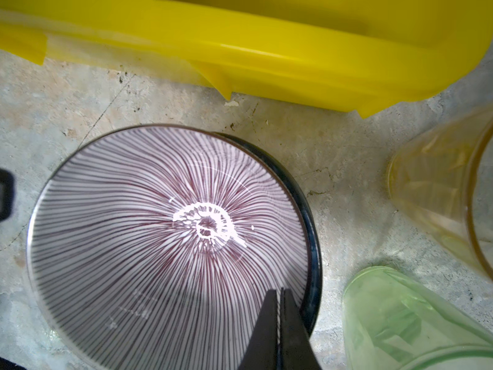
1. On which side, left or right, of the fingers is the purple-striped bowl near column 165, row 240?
left
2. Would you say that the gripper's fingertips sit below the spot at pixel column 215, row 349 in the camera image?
no
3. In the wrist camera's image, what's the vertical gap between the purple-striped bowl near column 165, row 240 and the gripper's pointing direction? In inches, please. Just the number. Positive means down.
-0.1
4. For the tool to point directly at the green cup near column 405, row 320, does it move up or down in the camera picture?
down
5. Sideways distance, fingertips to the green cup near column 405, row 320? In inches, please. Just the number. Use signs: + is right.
2.5
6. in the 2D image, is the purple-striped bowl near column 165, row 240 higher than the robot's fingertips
yes
